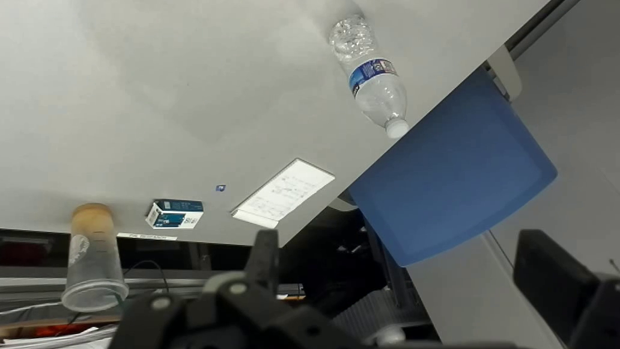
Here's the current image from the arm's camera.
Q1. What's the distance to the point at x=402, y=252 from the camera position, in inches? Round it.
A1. 44 inches

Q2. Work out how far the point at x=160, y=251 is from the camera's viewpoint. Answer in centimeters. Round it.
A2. 115 centimeters

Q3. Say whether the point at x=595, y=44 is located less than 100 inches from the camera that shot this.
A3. Yes

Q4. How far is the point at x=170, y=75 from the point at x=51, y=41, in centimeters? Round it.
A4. 15 centimeters

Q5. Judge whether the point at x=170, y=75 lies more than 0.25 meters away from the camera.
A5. Yes

